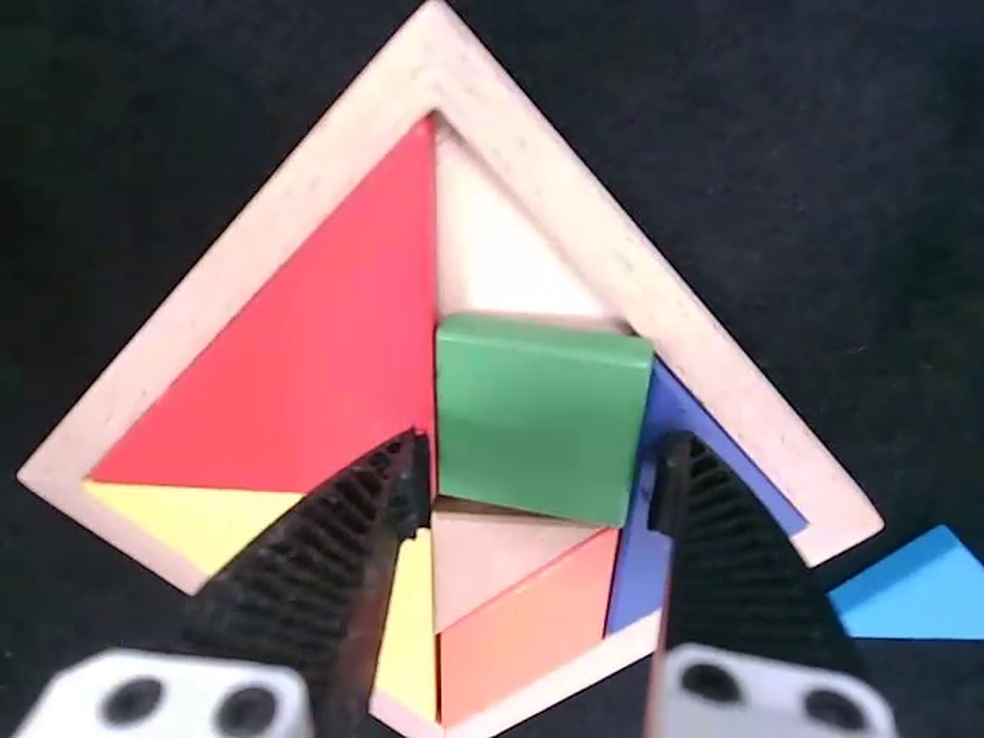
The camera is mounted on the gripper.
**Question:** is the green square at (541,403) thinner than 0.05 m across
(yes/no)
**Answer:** yes

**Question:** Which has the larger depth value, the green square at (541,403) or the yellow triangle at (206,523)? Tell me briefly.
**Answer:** Farther: the yellow triangle

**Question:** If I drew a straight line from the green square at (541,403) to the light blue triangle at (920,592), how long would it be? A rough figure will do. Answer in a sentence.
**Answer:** The distance is about 0.10 m.

